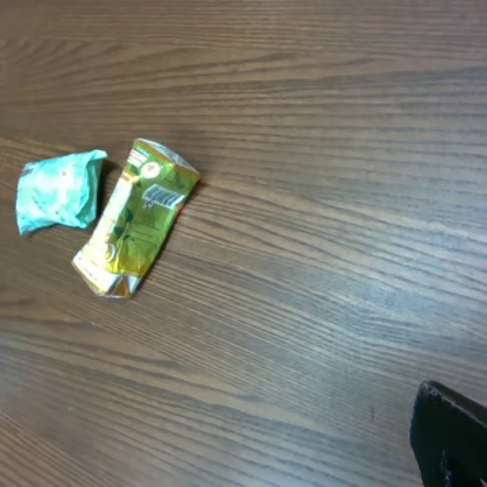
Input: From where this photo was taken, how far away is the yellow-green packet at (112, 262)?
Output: I'd say 14.5 inches.
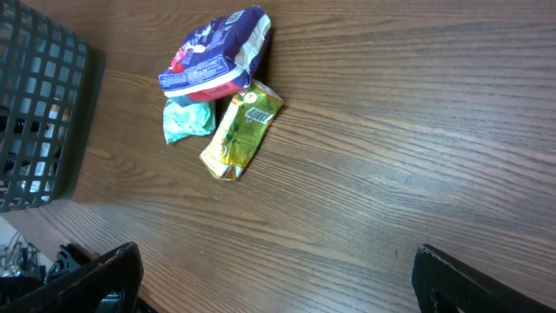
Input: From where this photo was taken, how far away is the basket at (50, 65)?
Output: I'd say 20.2 inches.
